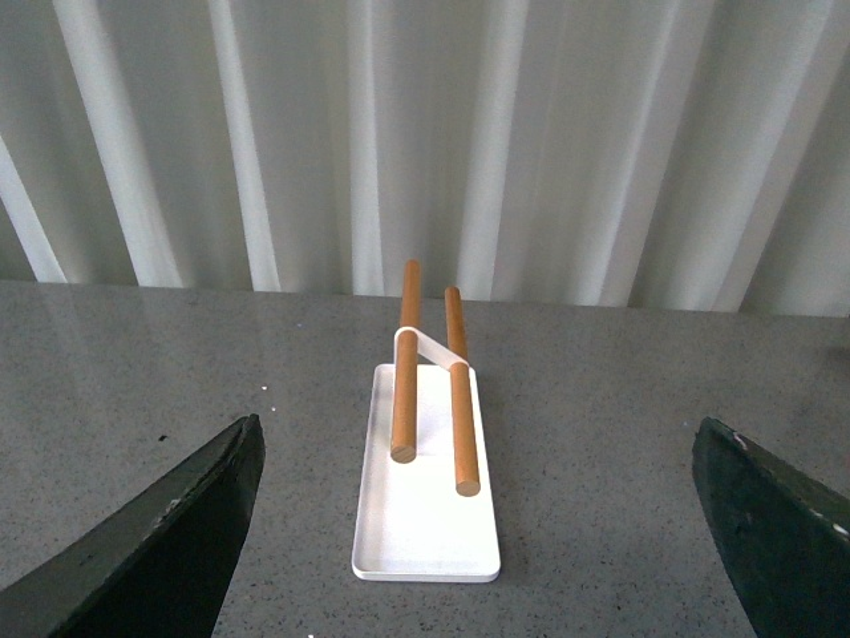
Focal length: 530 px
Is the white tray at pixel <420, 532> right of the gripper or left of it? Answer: left
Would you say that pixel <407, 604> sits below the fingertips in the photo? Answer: yes
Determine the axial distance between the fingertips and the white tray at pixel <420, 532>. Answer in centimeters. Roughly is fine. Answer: 19 cm
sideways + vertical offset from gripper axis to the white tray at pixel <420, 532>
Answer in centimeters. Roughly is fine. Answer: left 1 cm, down 27 cm
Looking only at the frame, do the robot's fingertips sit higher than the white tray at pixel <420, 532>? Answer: yes
